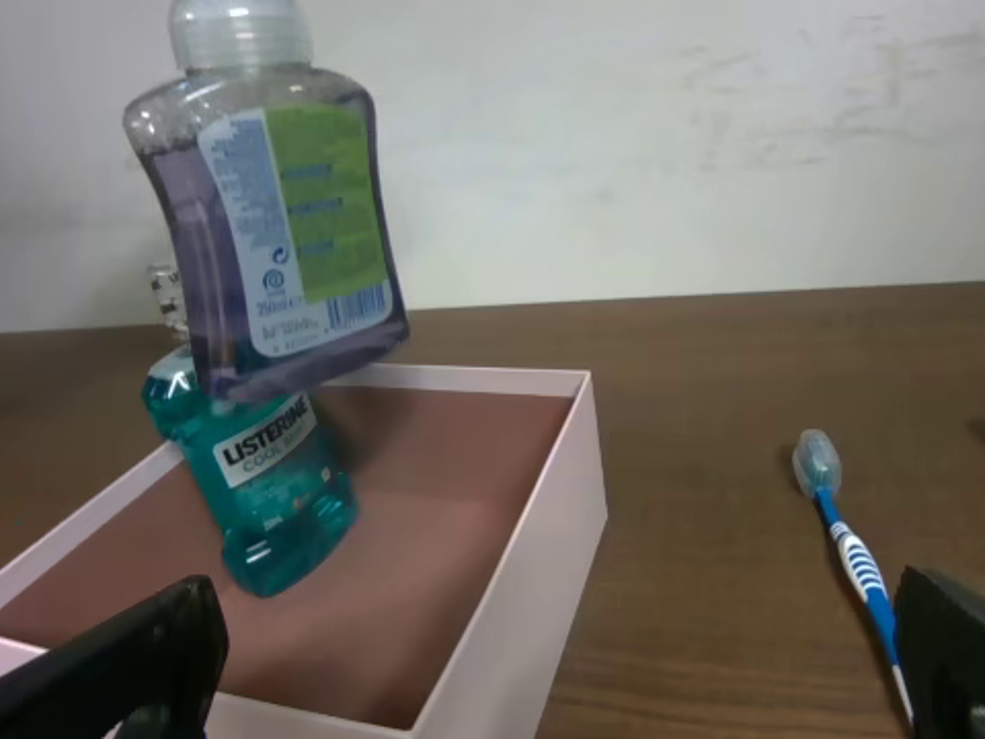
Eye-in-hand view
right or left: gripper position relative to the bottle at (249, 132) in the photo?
right
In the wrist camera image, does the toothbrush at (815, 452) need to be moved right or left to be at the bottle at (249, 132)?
left
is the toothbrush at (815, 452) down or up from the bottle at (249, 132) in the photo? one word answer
down
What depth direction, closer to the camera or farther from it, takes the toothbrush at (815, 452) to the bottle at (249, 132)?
closer
